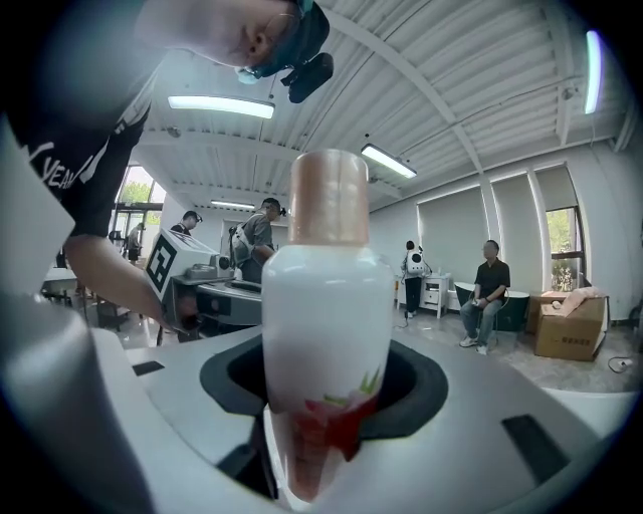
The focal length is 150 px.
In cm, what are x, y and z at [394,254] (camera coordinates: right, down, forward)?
(213.4, -2.0, 424.1)

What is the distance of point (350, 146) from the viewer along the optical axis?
233.0cm

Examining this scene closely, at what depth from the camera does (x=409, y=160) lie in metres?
2.510

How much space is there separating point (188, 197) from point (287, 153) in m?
4.323

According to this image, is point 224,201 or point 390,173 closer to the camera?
point 390,173

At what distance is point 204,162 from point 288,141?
198.8 cm

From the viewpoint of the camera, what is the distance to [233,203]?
4.059 m

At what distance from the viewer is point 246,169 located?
116.88 inches

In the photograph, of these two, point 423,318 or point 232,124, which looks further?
point 423,318

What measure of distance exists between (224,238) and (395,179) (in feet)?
19.429

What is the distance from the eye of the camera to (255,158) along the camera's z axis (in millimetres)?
2635

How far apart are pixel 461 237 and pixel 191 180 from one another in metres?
6.844

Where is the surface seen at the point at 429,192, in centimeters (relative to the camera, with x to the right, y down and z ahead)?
(278.9, -163.8, 330.5)

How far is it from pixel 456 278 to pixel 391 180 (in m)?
2.794

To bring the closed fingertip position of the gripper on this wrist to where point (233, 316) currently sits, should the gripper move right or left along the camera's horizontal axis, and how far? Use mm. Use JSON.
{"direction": "left", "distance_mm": 103}

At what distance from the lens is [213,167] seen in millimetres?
2707

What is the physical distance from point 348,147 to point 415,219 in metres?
2.643

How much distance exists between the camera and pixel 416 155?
233.7cm

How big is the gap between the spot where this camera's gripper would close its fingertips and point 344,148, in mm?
3049

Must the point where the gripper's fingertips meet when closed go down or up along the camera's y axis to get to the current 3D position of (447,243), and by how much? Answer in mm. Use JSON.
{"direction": "up", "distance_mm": 332}

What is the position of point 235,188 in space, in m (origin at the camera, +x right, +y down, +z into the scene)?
(-2.461, -1.909, 3.786)

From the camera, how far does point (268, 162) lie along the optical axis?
280.1 centimetres

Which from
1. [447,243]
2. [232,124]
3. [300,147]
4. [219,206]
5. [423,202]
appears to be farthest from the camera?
[219,206]

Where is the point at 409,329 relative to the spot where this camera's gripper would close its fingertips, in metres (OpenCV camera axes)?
(1.474, 1.204, 2.095)

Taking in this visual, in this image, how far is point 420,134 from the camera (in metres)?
1.819

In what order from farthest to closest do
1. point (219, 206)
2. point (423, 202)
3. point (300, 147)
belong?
point (219, 206) → point (423, 202) → point (300, 147)

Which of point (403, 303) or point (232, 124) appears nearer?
point (232, 124)
